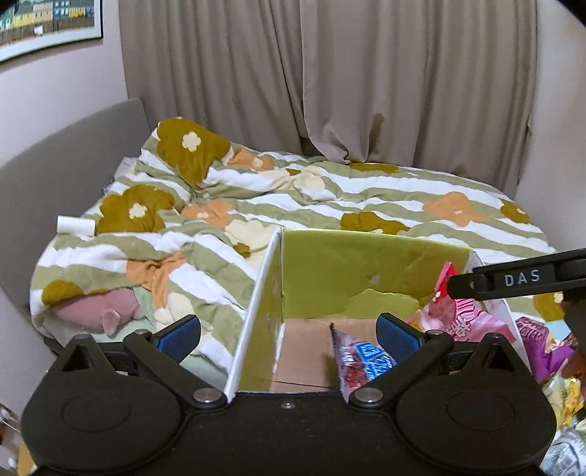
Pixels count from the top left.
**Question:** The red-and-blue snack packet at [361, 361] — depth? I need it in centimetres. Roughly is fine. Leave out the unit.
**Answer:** 23

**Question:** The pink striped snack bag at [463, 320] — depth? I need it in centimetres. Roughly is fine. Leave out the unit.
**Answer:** 22

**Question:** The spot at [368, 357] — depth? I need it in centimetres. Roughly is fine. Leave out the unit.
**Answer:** 23

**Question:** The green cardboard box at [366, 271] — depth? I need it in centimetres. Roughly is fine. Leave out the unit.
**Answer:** 32

